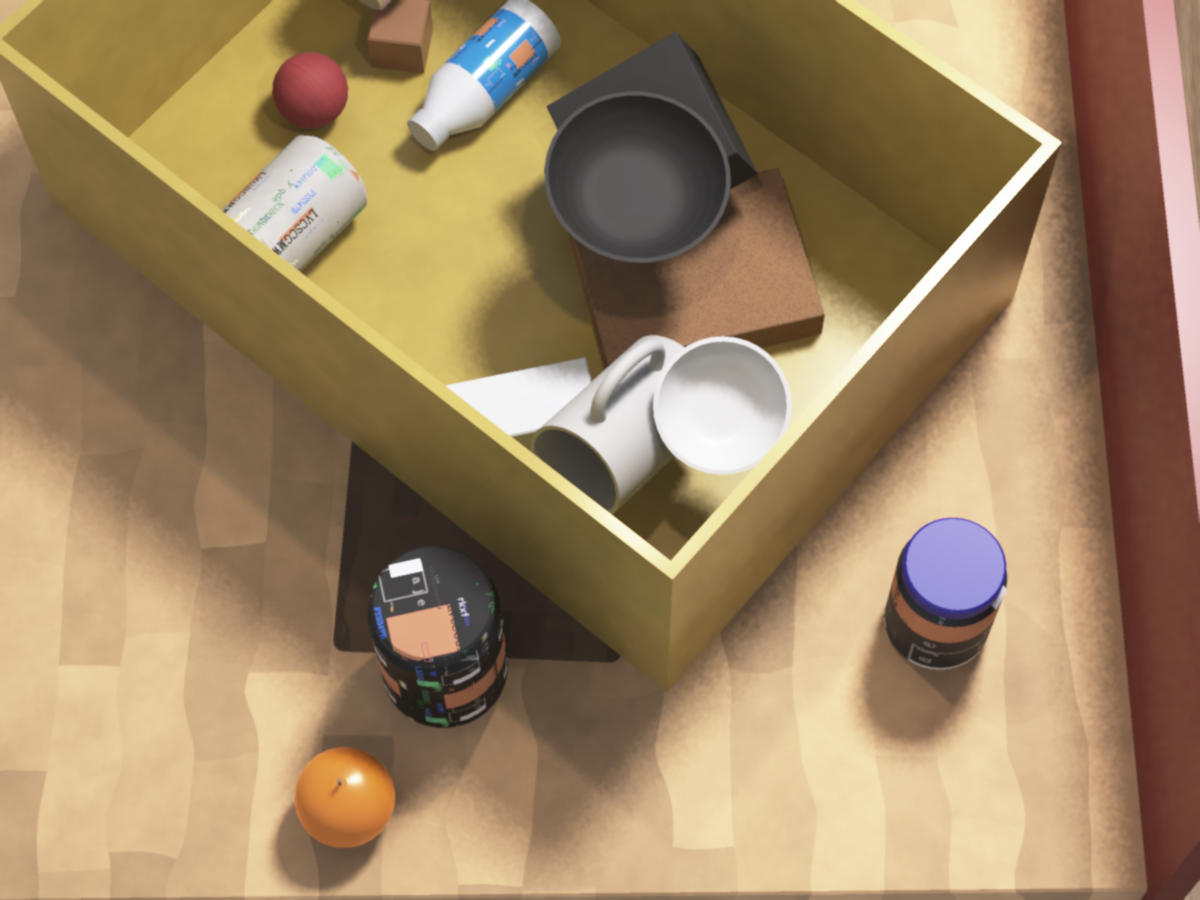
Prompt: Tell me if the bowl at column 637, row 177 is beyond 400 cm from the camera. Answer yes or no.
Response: No.

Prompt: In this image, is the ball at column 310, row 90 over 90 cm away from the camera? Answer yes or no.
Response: Yes.

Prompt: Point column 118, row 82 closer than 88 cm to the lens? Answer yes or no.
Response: No.

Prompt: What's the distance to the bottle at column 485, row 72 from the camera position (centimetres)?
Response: The camera is separated from the bottle at column 485, row 72 by 191 cm.

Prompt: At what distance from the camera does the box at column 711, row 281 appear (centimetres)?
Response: The camera is separated from the box at column 711, row 281 by 186 cm.

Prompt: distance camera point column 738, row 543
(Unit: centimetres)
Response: Relative to the camera, point column 738, row 543 sits at a depth of 166 cm.

